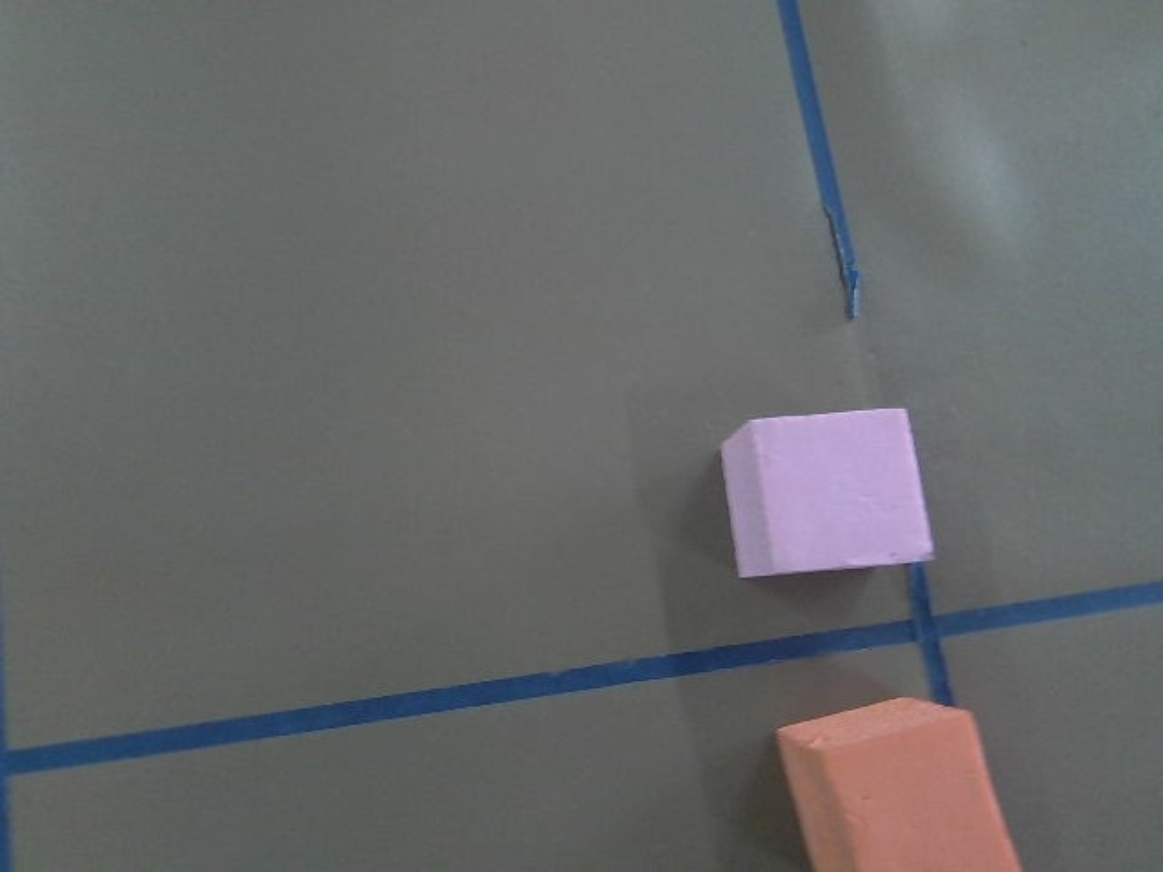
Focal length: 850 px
Input: How far away does the orange block near (891, 785) sit from the point where this was shot, in cm?
Output: 30.2
Input: How far away does the pink block near (829, 489) sit from the point where this was shot, in cm?
Output: 32.4
Input: How far should the jaws open to grab the pink block near (829, 489), in cm?
Output: 8.0
